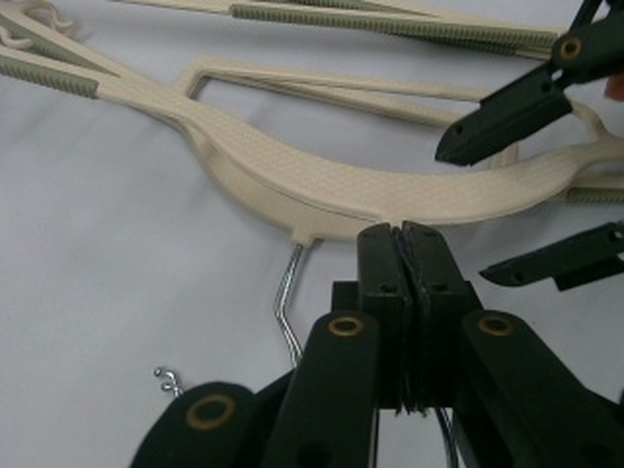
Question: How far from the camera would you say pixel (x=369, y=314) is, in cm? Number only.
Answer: 7.6

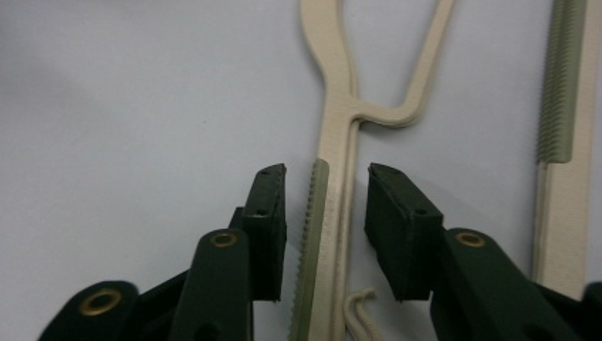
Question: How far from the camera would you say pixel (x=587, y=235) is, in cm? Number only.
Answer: 9.9

